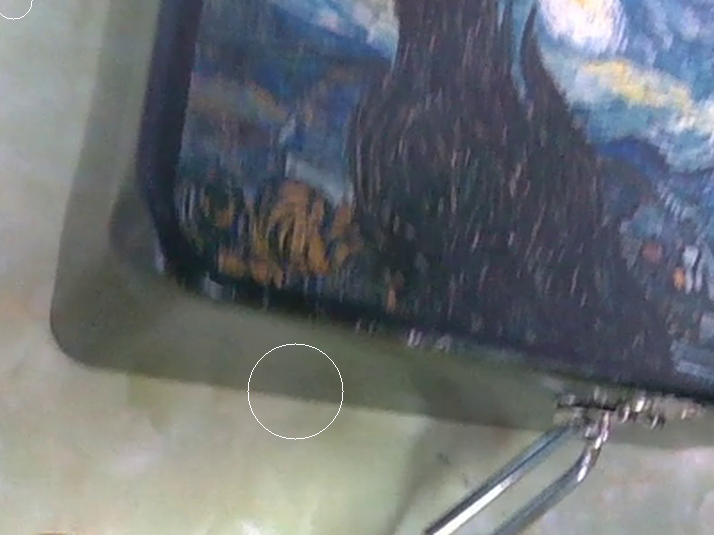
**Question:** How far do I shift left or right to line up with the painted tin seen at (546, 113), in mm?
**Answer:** Right: 27 millimetres

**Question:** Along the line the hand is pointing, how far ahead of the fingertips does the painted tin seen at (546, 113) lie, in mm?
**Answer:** 80 millimetres

